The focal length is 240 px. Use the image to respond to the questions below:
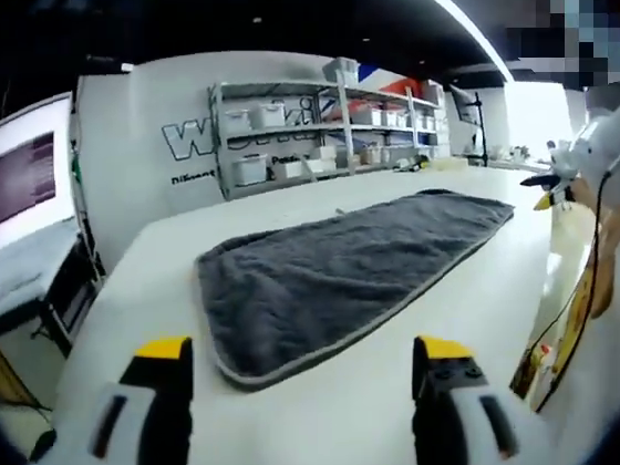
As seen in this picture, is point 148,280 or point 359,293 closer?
point 359,293

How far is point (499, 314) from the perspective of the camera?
16.5cm

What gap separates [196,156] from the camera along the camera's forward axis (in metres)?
2.33

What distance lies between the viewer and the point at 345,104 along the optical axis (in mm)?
2719

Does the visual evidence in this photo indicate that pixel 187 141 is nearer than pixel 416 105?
Yes

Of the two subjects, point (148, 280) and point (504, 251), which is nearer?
point (504, 251)

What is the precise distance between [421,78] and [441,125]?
4.104 feet

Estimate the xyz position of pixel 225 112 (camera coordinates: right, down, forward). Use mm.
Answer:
(-949, -1337, 2224)

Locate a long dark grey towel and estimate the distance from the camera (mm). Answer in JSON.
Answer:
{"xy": [341, 272], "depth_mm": 286}

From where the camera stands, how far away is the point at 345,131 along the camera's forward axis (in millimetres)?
2774

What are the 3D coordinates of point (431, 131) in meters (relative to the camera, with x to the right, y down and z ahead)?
(2.580, -2.166, 4.137)

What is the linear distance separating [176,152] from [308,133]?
5.634 ft

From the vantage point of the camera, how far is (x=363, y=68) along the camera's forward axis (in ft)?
11.28

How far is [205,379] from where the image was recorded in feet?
0.52

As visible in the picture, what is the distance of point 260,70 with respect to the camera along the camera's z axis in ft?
8.14

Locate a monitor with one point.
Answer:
[20,177]

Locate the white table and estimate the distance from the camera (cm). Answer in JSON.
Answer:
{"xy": [331, 423], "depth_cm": 11.5}

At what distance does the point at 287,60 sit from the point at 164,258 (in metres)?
3.31

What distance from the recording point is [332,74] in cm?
277.6

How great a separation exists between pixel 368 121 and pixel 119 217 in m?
3.59
